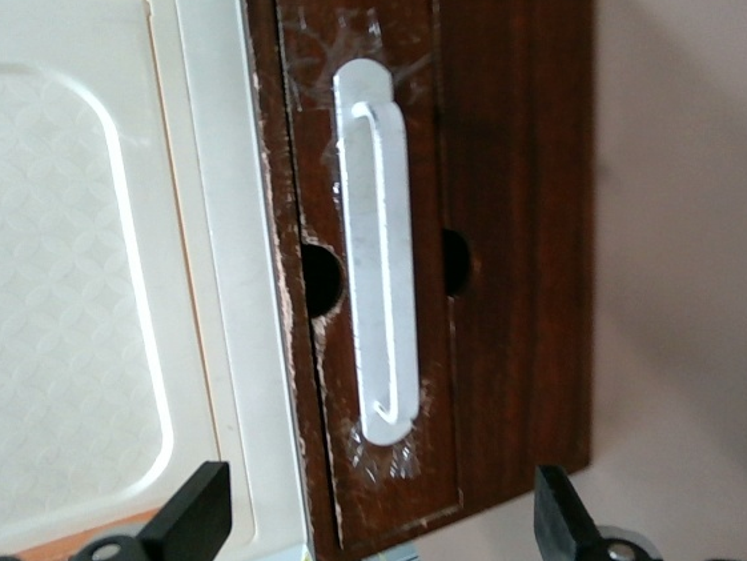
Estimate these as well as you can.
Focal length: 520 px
From the image, the width of the white bar handle is estimated at 3.4cm.
In the real world, the longest dimension of the white bar handle is about 21.0cm.
